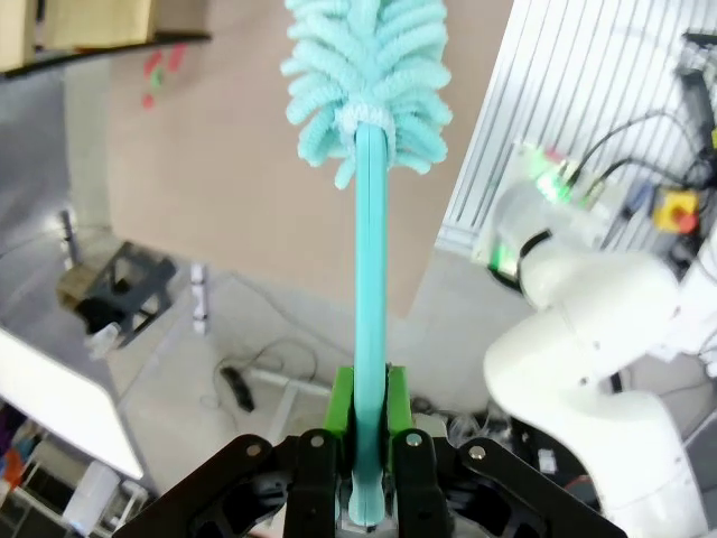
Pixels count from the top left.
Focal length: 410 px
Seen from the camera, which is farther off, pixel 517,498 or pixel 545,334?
Pixel 545,334
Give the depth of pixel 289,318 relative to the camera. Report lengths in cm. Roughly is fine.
193 cm
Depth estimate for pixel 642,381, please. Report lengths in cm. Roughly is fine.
181 cm
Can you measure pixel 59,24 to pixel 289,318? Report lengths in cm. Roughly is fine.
168 cm
